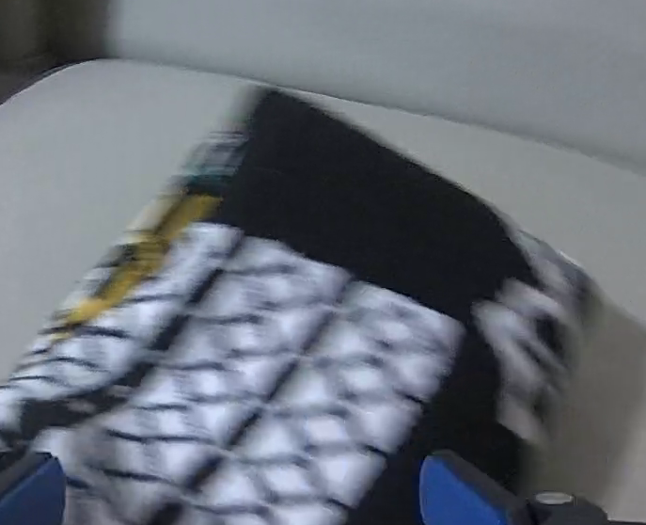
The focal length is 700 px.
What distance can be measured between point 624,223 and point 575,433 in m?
0.23

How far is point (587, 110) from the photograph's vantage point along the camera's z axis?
0.60m

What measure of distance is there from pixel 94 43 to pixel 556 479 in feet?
2.43

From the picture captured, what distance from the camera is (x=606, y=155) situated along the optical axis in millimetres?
611

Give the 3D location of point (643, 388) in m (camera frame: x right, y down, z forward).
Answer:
(0.225, 0.084, 0.448)

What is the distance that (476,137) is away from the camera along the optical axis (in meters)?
0.67

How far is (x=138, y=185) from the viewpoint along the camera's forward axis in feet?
2.08

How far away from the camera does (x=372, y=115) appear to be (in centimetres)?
69.6

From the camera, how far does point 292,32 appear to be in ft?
2.34

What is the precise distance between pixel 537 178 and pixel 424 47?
16.5 cm

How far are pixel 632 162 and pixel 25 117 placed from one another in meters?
0.65

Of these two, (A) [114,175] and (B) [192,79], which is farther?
(B) [192,79]

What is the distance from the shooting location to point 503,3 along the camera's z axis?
1.983 feet

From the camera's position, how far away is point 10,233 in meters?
0.59

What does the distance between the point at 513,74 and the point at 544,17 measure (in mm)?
63

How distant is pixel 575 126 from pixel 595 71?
0.181ft

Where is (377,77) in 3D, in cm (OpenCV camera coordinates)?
(5.7, -18.5, 68.8)

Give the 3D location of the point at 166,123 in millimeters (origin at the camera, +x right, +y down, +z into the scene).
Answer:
(-162, -147, 716)

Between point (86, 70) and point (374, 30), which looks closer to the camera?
point (374, 30)

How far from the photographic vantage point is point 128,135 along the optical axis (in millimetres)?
704
